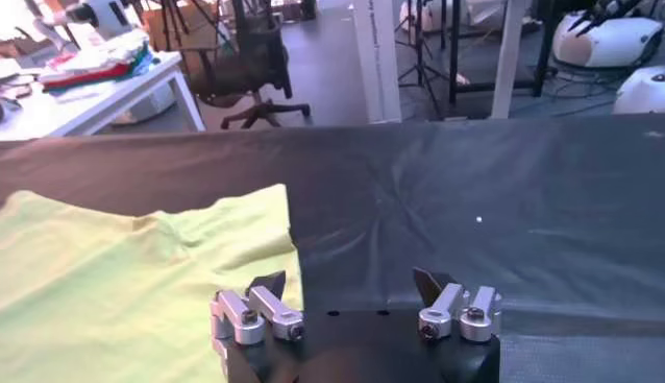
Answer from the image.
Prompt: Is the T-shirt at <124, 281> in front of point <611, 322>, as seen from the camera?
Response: no

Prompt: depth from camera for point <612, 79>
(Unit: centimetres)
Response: Approximately 206.5 cm.

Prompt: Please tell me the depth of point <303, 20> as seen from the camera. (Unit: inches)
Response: 185.5 in from the camera.

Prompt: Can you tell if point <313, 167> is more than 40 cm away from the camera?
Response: yes

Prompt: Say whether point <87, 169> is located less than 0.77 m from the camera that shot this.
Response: yes

